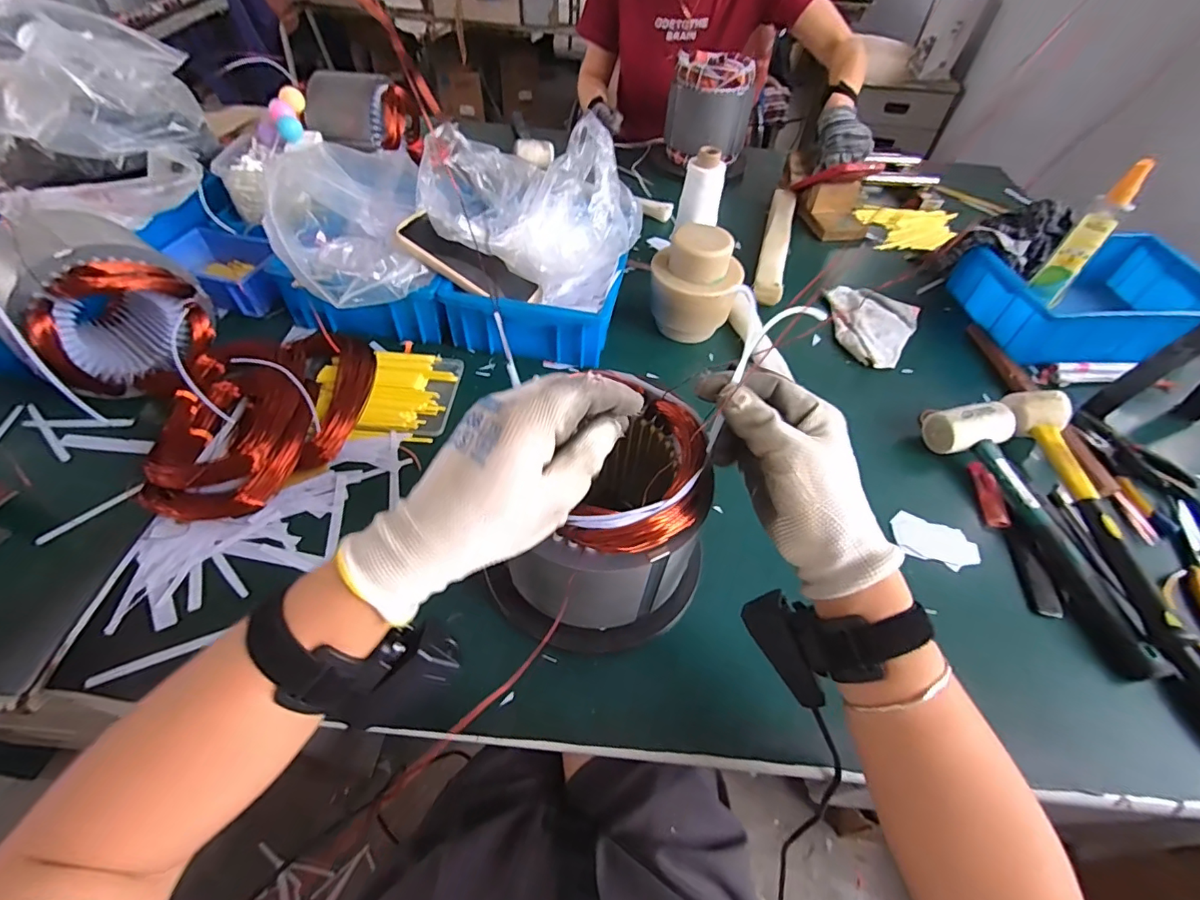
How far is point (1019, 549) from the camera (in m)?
0.498
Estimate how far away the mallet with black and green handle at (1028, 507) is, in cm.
49.9
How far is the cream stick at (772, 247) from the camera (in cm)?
82.6
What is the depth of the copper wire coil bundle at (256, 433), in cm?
52.2
